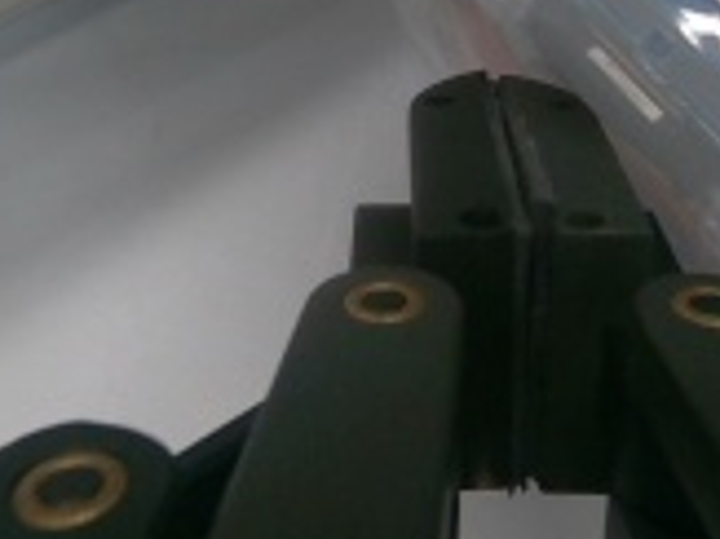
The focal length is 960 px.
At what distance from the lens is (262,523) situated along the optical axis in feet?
0.189

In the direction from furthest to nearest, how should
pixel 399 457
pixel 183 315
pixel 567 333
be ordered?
pixel 183 315 > pixel 567 333 > pixel 399 457

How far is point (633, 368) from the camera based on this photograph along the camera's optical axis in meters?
0.074

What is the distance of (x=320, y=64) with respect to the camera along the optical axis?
0.491 feet

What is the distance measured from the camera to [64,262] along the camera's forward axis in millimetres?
143

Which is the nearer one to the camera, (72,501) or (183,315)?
(72,501)

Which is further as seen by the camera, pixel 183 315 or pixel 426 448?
pixel 183 315

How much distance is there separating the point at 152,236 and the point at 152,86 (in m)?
0.025

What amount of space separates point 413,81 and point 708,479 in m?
0.097

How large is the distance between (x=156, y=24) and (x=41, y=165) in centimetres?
2.9

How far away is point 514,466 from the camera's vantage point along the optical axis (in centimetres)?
8.8

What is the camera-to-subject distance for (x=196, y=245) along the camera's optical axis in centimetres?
14.3

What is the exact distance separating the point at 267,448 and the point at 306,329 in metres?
0.014

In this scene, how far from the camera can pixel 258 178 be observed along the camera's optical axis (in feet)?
0.475

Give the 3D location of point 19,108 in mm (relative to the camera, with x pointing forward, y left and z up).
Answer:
(151, 53, 25)

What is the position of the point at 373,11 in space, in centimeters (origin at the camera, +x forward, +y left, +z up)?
(15.2, -0.2, 4.2)

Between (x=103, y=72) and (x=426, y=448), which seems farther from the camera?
(x=103, y=72)

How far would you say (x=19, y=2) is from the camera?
0.485 feet

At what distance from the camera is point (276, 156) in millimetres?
146

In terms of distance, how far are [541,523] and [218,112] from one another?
7.6 centimetres

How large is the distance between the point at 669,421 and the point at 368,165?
0.275 feet

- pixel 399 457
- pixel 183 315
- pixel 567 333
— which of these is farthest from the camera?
pixel 183 315

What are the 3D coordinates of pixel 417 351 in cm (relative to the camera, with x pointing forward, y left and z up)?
(7.2, -0.4, -0.6)
